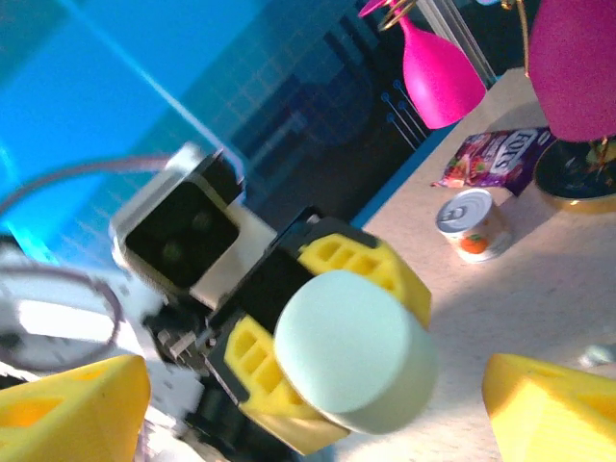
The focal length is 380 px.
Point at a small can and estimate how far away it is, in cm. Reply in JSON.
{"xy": [472, 221], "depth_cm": 45.3}
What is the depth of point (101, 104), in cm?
62.3
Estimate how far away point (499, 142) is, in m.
0.559
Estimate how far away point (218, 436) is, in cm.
42.6
